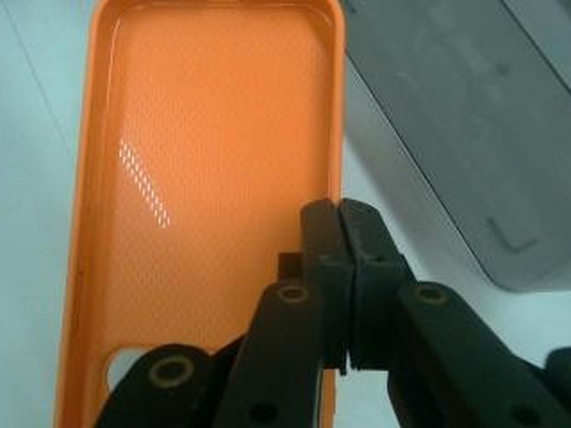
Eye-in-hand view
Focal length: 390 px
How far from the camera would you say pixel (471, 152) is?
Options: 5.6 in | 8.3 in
8.3 in
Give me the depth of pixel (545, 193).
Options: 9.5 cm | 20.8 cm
20.8 cm
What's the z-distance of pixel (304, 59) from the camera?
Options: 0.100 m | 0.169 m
0.100 m
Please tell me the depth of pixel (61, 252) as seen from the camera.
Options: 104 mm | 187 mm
187 mm
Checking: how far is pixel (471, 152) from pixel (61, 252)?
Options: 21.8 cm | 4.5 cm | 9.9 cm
21.8 cm
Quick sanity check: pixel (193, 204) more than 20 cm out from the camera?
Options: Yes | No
No
